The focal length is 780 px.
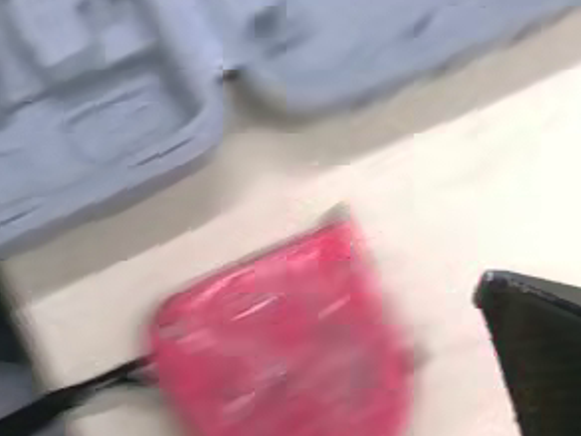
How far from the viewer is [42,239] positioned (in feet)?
0.607

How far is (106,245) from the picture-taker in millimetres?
198

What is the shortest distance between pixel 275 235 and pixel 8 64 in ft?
0.275

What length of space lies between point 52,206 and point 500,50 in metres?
0.130

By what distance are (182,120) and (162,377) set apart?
0.214ft

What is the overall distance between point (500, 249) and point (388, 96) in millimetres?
50

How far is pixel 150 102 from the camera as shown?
0.661 ft

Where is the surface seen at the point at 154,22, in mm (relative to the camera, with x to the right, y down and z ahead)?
(-36, -51, 202)

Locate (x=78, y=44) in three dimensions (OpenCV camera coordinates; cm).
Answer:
(-5.5, -4.5, 19.5)

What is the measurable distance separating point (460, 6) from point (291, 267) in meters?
0.089

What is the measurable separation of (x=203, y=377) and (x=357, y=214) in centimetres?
6.1

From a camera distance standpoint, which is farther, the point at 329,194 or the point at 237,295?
the point at 329,194

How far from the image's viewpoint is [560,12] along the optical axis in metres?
0.217

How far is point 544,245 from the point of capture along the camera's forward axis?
0.214 meters

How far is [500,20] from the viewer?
21.0 centimetres

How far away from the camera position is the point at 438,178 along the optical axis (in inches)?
8.46

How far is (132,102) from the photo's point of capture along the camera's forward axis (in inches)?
7.95

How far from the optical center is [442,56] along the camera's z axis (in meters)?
0.206

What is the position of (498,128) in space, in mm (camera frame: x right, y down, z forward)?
(54, -24, 221)

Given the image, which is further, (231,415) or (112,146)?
(112,146)
